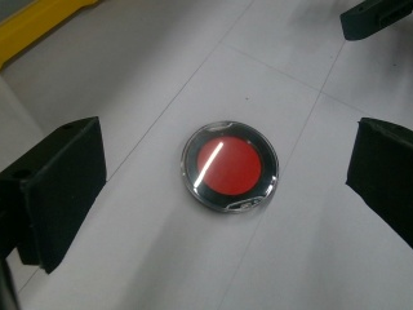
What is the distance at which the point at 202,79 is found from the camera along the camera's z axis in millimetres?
217

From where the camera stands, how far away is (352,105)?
22.1 centimetres

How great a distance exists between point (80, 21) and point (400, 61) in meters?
0.283

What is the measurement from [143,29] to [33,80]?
3.77 inches

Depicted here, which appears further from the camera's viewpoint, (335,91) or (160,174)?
(335,91)

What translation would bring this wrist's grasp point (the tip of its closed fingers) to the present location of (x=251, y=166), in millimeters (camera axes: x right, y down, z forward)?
(23, 12, 71)

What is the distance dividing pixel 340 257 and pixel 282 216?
0.041m

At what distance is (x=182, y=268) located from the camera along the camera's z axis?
0.154 m

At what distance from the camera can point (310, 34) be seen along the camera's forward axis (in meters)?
0.255

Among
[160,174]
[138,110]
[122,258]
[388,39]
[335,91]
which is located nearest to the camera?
[122,258]

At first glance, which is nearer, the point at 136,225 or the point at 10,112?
the point at 136,225

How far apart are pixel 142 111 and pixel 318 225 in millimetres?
139

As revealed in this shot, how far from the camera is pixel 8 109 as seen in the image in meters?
0.188

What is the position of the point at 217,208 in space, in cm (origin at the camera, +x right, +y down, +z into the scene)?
(0.6, 3.1, 16.3)

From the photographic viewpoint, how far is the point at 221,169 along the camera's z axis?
17.5 centimetres

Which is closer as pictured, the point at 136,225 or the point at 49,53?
the point at 136,225

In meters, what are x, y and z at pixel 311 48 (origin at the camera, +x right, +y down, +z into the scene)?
(0.093, -0.095, 0.247)

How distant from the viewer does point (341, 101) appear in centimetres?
22.2

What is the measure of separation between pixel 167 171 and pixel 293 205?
0.274ft

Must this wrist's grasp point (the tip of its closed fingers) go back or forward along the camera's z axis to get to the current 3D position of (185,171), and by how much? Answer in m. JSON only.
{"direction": "forward", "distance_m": 0.065}

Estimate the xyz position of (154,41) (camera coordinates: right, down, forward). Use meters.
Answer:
(-0.043, -0.093, 0.230)

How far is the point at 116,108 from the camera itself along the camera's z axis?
0.648 ft

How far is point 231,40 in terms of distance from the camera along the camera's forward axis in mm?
240

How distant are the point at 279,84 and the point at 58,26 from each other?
18.4 centimetres

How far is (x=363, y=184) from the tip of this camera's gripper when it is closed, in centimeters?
5.0

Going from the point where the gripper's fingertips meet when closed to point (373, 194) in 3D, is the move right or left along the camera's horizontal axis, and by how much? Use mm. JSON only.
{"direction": "right", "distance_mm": 44}

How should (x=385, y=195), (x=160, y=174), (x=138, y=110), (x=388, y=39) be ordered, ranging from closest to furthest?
(x=385, y=195) → (x=160, y=174) → (x=138, y=110) → (x=388, y=39)
